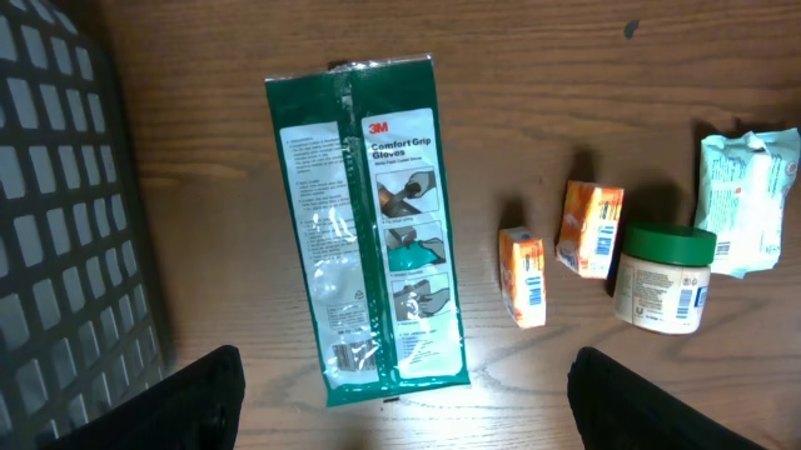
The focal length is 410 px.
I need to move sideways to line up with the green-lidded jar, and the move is 8.2 inches right.
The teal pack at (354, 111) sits 10.9 inches from the gripper's fingertips.
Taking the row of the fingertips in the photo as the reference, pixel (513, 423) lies below it.
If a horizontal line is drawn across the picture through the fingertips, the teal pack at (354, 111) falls above it.
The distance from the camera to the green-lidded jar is 12.5 inches.
